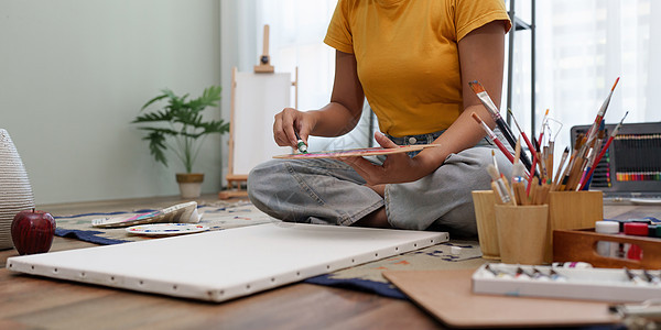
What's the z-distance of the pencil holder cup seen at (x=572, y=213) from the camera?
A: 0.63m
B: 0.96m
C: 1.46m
C
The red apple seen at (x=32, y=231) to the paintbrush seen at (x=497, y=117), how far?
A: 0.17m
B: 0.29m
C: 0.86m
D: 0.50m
C
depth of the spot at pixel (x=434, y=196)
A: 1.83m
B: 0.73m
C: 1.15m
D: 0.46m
A
